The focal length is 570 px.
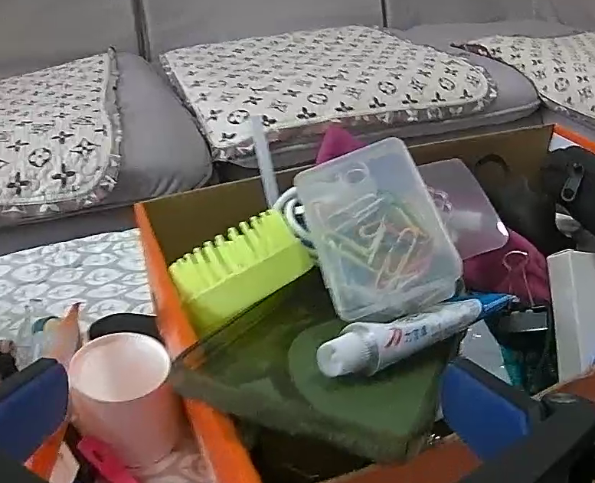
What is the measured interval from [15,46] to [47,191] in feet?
2.536

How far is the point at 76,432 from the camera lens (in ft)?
0.880

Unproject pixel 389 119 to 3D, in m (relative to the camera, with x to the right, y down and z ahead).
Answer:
(0.161, -0.213, 0.983)

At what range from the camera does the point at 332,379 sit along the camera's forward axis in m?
0.173

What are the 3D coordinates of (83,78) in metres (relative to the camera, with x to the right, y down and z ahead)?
(-0.446, -0.343, 1.118)

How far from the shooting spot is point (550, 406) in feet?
0.321

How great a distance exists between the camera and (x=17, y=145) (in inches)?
31.32

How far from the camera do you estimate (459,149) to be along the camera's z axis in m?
0.345

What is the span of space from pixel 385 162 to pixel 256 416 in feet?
0.398

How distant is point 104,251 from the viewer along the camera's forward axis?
1.449 ft

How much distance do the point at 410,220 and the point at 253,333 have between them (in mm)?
75

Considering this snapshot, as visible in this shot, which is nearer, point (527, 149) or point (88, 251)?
point (527, 149)

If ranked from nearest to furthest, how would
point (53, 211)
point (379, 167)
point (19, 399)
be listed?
point (19, 399), point (379, 167), point (53, 211)

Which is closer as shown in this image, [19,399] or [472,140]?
[19,399]

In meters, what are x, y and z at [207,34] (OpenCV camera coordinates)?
(-0.240, -0.565, 1.487)

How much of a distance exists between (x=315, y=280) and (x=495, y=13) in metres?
1.912

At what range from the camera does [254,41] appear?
54.06 inches

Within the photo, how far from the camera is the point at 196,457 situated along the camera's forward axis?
27.3cm

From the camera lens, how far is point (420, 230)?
0.216 meters

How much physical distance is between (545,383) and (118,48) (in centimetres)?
141.5

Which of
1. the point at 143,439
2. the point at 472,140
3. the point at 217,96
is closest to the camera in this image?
the point at 143,439

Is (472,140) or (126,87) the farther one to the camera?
(126,87)

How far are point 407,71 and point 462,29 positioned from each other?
0.711 m
